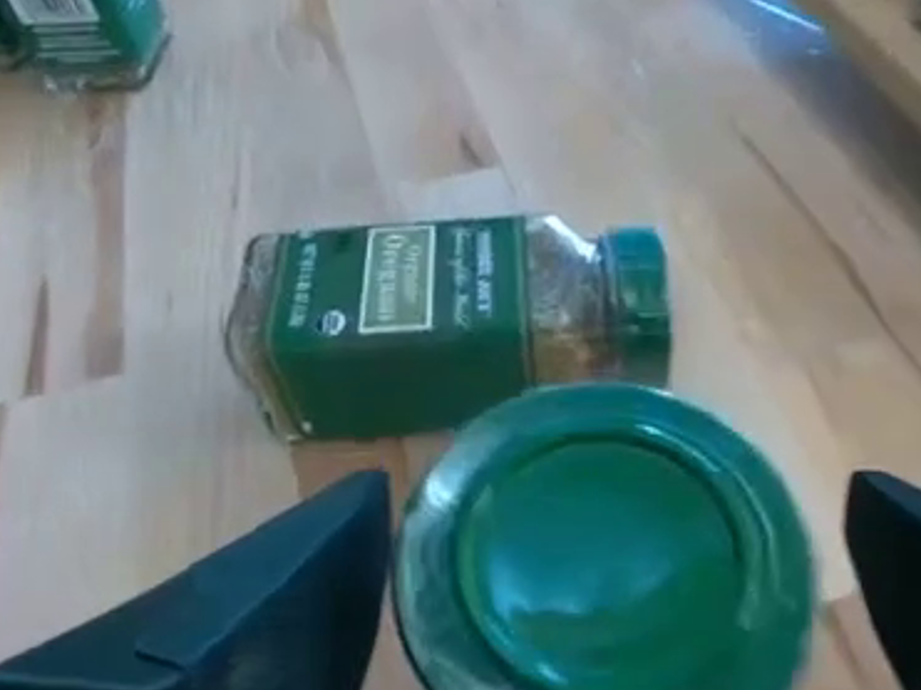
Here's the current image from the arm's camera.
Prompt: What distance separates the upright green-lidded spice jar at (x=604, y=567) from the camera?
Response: Depth: 8.6 cm.

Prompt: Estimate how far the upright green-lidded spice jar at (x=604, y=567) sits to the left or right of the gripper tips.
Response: Close to 0.5 cm to the left.

